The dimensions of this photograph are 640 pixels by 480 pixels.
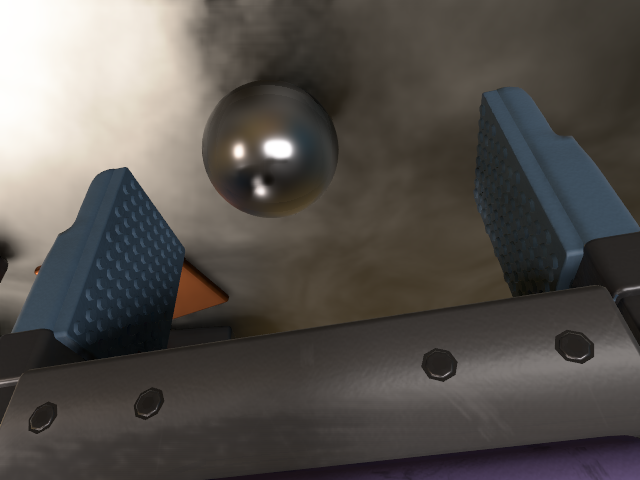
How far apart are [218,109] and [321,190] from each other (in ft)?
0.13

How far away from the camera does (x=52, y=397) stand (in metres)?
0.07

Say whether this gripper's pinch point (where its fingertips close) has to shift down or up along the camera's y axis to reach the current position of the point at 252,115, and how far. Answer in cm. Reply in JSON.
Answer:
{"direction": "up", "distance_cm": 1.9}

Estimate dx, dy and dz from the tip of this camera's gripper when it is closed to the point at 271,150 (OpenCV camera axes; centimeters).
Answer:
(-1.1, -0.9, -0.4)

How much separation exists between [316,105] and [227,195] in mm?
39

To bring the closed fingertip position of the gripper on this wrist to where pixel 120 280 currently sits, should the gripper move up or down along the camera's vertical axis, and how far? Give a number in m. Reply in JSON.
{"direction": "down", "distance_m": 0.027}

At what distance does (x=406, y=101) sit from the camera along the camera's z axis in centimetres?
16.2

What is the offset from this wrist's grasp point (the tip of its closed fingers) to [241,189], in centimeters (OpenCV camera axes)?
(-2.1, 0.2, 0.3)

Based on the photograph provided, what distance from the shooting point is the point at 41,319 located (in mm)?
91

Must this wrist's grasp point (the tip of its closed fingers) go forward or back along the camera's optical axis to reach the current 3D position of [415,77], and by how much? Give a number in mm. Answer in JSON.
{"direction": "forward", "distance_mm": 25}

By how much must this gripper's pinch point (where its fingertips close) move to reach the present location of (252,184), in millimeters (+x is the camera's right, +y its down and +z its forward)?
(-17, 1, 1)

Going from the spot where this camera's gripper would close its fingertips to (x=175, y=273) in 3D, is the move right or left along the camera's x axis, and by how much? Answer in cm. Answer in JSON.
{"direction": "left", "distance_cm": 4.3}

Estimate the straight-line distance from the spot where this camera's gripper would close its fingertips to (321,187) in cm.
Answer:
1.1

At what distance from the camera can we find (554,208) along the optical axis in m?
0.08

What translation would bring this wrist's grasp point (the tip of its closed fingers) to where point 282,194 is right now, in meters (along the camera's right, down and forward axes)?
(-0.009, 0.003, 0.003)

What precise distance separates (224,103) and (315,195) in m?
0.04

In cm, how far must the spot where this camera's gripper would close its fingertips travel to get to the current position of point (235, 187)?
2.3

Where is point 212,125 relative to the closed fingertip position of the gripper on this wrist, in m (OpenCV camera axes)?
(-0.030, -0.018, 0.003)

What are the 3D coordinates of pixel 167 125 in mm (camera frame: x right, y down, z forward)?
(-57, -43, 165)

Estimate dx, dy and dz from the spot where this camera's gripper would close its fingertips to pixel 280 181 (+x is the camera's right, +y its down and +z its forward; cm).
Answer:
(-0.9, 0.0, 0.0)
